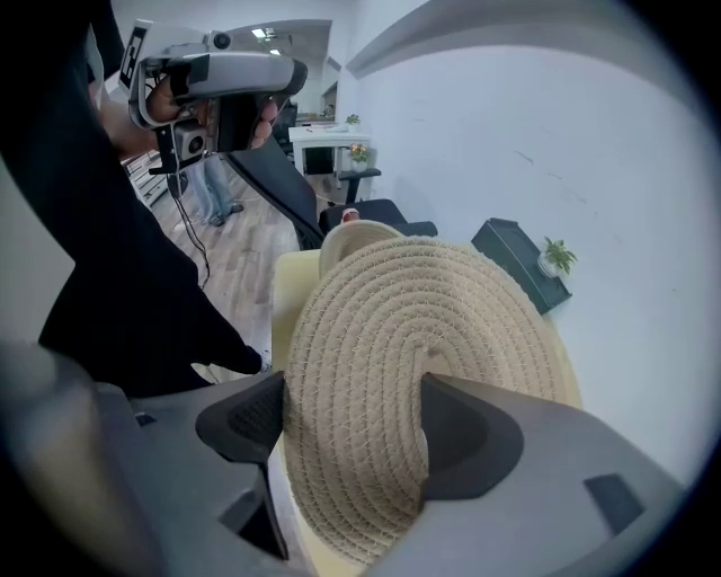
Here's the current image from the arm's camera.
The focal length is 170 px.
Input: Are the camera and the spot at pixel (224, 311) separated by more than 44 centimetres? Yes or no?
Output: yes
